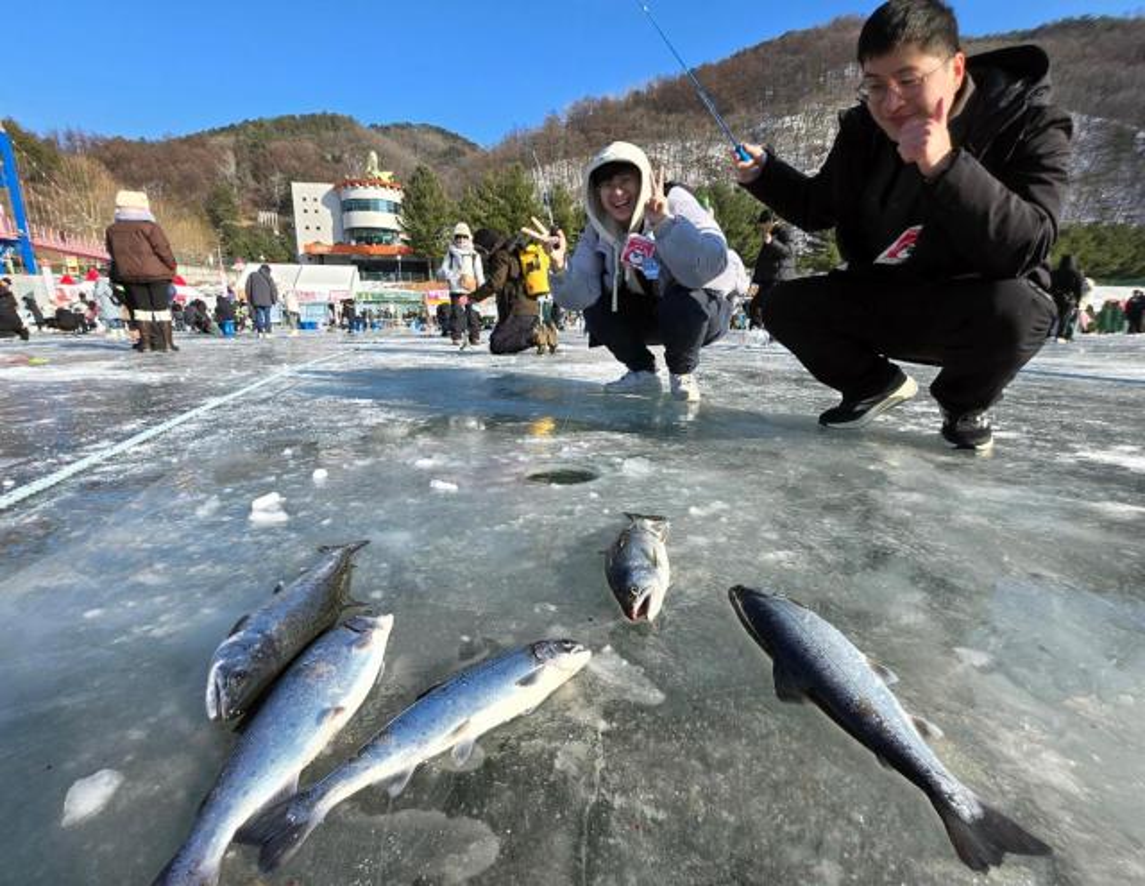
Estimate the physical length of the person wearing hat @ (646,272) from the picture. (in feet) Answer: about 2.7 feet
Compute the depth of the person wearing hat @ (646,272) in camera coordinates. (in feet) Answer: about 7.5 feet
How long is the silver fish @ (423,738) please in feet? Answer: about 1.3 feet
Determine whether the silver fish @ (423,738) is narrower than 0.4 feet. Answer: yes
